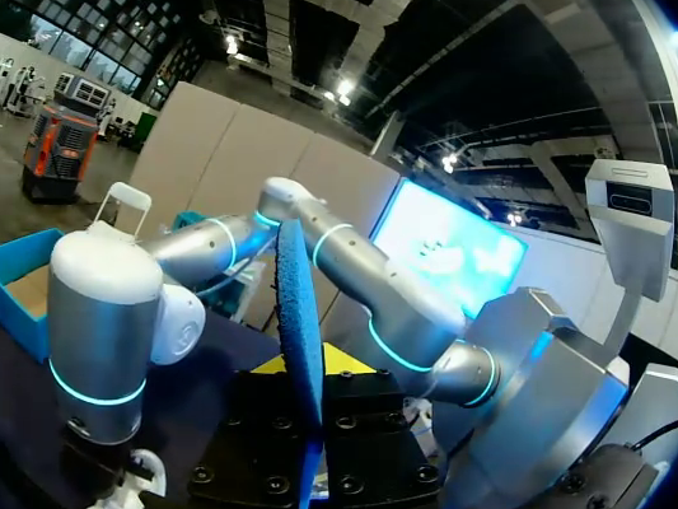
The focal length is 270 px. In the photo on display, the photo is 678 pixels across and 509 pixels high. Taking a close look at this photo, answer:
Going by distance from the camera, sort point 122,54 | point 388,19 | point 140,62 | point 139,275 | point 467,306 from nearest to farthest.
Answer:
point 139,275 < point 467,306 < point 388,19 < point 122,54 < point 140,62

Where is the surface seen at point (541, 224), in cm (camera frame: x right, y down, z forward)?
(576.6, -75.0, 600.7)

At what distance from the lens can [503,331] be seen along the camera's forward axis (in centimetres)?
45.5

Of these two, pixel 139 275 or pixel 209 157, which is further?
pixel 209 157

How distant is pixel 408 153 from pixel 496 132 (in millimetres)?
2776

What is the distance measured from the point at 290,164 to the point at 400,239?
1.067 m

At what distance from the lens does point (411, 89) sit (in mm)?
4756

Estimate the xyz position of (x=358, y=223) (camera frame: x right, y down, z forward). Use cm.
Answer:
(15.6, -25.2, 217.5)

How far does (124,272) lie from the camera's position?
0.434ft

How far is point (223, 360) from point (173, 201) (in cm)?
190.1

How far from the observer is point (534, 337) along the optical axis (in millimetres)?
370

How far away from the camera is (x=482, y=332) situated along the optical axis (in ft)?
1.669

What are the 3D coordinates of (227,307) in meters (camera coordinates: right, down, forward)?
(-0.792, 0.386, 1.780)

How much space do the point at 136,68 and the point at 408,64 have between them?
22.310ft

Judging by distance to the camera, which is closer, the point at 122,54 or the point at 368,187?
the point at 368,187

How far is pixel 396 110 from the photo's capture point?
229.59 inches

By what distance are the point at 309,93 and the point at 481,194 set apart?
5521 millimetres

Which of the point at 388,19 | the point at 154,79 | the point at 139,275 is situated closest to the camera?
the point at 139,275

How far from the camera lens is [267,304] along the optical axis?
2.203 metres

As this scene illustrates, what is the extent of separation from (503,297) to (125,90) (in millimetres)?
8284

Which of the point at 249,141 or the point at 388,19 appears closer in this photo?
the point at 249,141

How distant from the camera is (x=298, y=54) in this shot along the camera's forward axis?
5.165m

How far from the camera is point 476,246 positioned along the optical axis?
66.15 inches
